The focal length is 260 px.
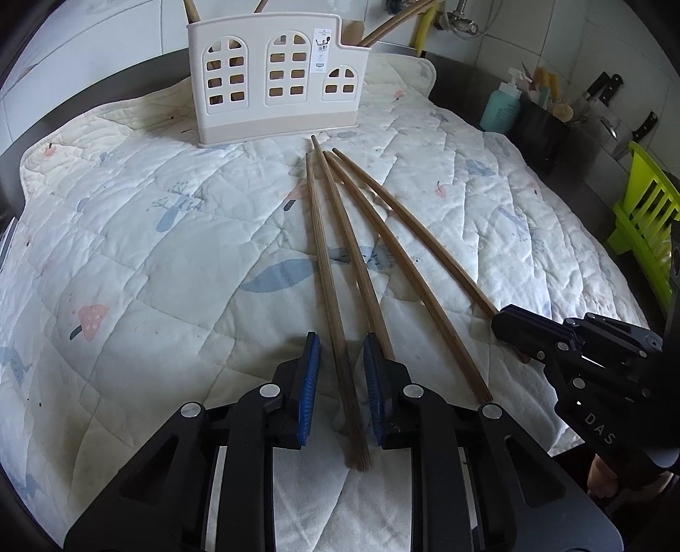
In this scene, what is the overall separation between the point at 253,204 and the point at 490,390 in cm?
19.5

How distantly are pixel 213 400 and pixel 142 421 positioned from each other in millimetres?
44

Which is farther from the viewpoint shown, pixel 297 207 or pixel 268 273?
pixel 297 207

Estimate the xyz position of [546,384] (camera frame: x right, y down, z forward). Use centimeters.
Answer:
(13.0, 7.0, 11.8)

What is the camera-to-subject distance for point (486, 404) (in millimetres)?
65

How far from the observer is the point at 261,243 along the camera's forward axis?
15.9 cm

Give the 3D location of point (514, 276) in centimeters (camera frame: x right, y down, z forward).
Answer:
(13.0, 0.1, 16.8)

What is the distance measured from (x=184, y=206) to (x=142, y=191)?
0.211 feet

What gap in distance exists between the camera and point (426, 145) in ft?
0.920

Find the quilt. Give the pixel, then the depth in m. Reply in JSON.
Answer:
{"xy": [140, 263], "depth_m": 0.137}

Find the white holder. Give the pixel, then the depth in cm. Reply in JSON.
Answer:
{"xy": [276, 81], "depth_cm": 20.2}

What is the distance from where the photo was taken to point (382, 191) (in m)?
0.199

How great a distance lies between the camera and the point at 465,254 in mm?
175

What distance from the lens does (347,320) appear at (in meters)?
0.135

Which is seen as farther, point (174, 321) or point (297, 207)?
point (297, 207)

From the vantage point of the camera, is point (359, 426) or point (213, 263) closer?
point (359, 426)

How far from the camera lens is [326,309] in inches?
5.40

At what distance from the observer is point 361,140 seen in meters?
0.261

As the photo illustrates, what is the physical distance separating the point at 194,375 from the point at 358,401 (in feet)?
0.264
